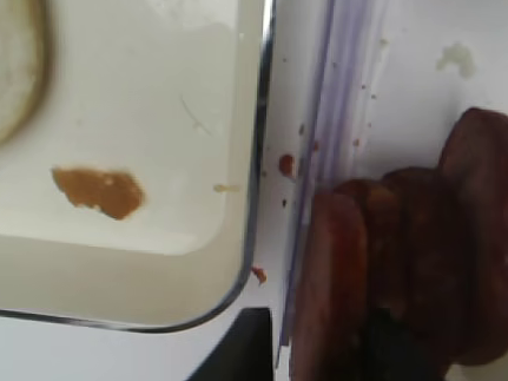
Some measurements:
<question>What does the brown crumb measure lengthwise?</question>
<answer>Taking its longest dimension, the brown crumb measures about 24 mm.</answer>
